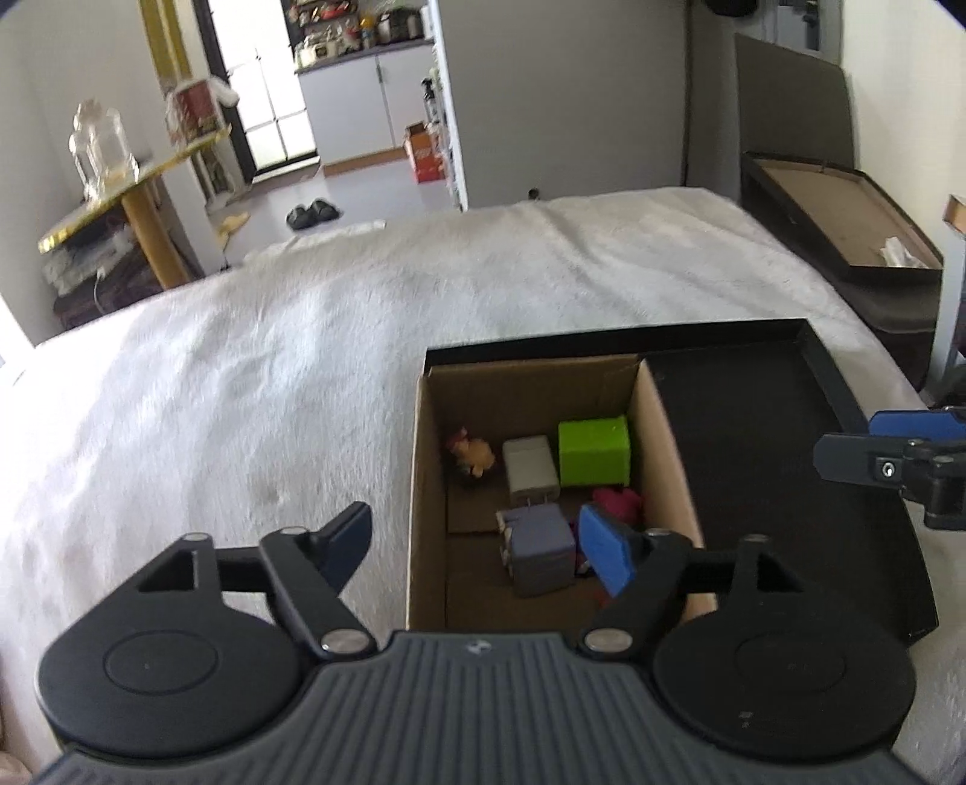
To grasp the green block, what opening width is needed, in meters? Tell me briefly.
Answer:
Something like 0.048 m.
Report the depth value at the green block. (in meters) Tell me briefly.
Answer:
It's about 0.287 m away.
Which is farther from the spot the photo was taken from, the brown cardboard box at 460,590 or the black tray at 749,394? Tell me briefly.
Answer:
It's the black tray.
